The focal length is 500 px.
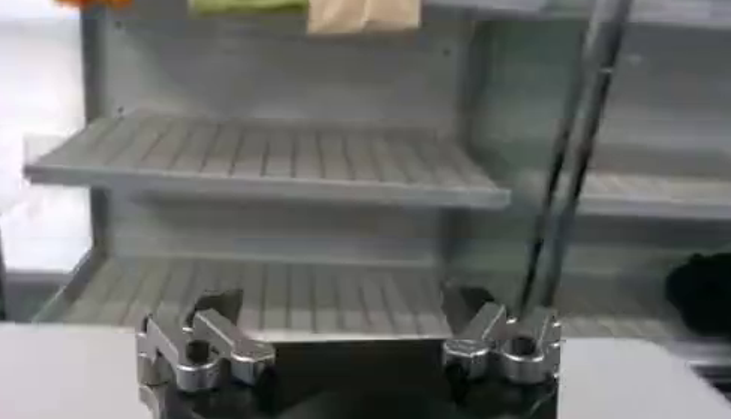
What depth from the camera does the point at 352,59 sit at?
1.204 m

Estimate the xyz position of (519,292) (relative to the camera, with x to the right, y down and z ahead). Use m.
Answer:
(0.292, 0.159, 0.976)

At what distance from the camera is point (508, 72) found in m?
1.051

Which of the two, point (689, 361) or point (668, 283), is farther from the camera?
point (668, 283)

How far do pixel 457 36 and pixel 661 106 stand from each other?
1.913 ft

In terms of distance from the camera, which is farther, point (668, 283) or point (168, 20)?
point (668, 283)

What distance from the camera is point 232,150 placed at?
3.335ft

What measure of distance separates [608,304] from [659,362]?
0.988m

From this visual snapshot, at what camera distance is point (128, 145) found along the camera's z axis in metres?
0.977

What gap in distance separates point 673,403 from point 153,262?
1202 millimetres

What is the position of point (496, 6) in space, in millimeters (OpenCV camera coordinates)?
(228, -355, 871)

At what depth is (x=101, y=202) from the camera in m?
1.236

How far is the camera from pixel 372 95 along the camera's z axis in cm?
124.3

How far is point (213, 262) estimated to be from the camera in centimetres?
134.7

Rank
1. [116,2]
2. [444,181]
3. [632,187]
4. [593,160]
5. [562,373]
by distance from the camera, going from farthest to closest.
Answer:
[593,160] > [632,187] > [444,181] > [116,2] > [562,373]

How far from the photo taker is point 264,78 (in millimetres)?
1197

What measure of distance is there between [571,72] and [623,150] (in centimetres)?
64.4

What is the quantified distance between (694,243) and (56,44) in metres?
1.796

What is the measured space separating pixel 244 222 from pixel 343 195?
48.6 cm

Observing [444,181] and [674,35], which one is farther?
[674,35]

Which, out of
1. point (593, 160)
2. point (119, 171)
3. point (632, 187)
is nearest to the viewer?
point (119, 171)

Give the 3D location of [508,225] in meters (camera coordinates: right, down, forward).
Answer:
(0.289, 0.031, 1.034)

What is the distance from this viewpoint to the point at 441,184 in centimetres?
96.8
